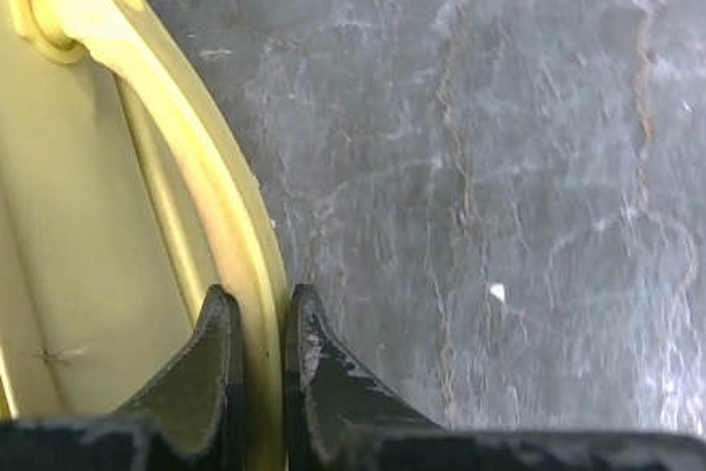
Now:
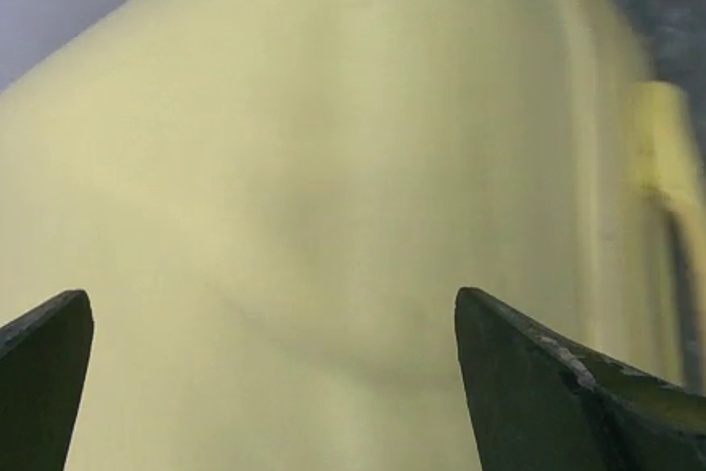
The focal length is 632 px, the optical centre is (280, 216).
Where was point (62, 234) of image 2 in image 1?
out of view
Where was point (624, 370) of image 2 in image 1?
on the gripper
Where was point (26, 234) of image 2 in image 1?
out of view
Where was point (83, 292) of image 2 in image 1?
on the gripper
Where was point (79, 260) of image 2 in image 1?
out of view
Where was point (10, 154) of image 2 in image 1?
out of view
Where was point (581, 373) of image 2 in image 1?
on the gripper
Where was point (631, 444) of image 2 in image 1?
on the gripper
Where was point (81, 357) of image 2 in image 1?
on the gripper
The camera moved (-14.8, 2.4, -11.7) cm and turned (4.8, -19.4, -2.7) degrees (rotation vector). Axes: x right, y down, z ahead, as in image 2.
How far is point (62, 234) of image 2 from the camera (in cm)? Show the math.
In image 1: out of view, so can't triangulate
Estimated depth ≈ 31.9 cm
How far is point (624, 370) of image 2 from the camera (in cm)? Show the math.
In image 1: it moves with the camera, so can't triangulate
Estimated depth ≈ 9.3 cm
